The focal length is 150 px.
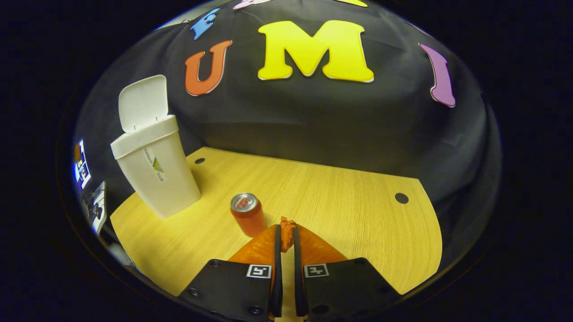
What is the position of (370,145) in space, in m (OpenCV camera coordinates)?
(0.275, -0.077, 0.416)

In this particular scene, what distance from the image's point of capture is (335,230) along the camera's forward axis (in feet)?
0.971

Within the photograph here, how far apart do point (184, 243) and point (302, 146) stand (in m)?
0.510

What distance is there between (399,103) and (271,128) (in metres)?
0.436

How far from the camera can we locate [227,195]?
1.324ft

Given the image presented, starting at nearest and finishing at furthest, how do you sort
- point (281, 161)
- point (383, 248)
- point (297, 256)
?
point (297, 256)
point (383, 248)
point (281, 161)

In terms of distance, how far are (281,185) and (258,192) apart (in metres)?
0.074

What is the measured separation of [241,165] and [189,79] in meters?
0.527

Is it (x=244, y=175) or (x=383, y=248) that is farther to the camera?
(x=244, y=175)

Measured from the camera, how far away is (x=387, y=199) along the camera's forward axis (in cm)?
36.4

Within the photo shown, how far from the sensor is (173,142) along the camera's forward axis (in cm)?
25.5

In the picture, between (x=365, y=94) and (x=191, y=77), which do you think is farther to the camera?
(x=191, y=77)

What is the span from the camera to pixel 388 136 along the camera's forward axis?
370 mm

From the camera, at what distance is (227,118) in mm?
505

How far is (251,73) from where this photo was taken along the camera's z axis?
1.217 ft

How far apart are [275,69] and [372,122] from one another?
348mm

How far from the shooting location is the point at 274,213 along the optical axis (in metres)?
0.351

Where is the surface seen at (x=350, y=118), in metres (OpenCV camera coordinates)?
(0.188, -0.161, 0.379)

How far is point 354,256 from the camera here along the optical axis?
225mm

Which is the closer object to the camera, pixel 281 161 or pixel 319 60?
pixel 319 60

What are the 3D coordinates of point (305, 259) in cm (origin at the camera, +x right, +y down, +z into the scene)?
(1.2, 7.1, 7.6)

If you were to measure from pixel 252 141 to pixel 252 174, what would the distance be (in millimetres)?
157

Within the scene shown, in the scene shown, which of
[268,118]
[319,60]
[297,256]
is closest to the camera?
[297,256]
